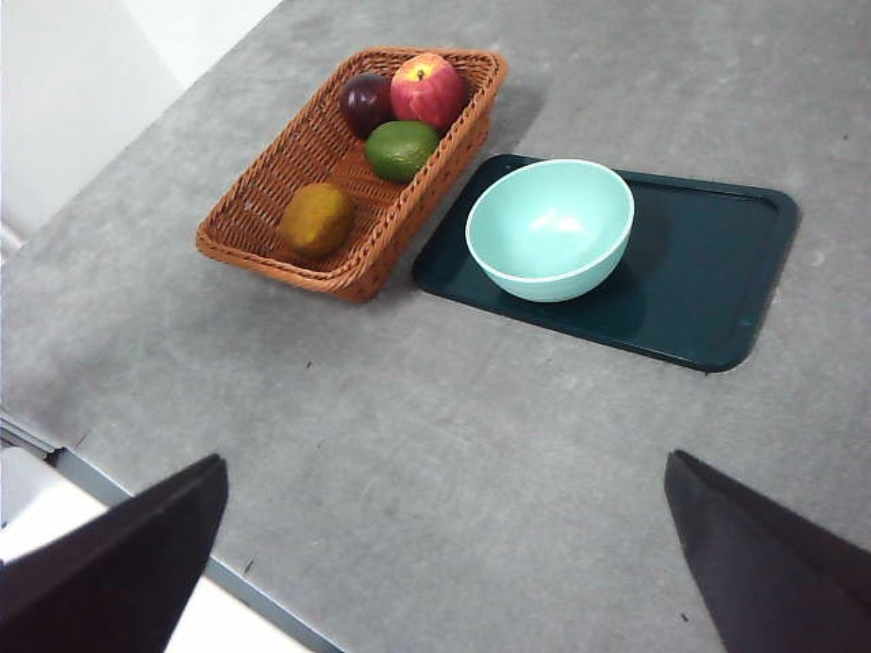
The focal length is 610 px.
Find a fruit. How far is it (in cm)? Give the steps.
Location: (317, 219)
Endpoints: (299, 257), (335, 185)
Span in pixels = √((335 − 299)² + (257 − 185)²) = 80 px
True span ≈ 7.1 cm
Distance = focal length × true span ÷ span in pixels = 610 × 7.1 ÷ 80 = 54.1 cm
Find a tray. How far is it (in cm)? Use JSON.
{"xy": [709, 274], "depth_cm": 43.7}
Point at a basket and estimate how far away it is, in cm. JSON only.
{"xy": [272, 177], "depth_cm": 59.0}
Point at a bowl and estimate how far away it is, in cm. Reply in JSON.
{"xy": [550, 227], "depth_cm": 49.2}
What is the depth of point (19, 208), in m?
1.298
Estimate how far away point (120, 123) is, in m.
1.408
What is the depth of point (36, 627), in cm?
7.3
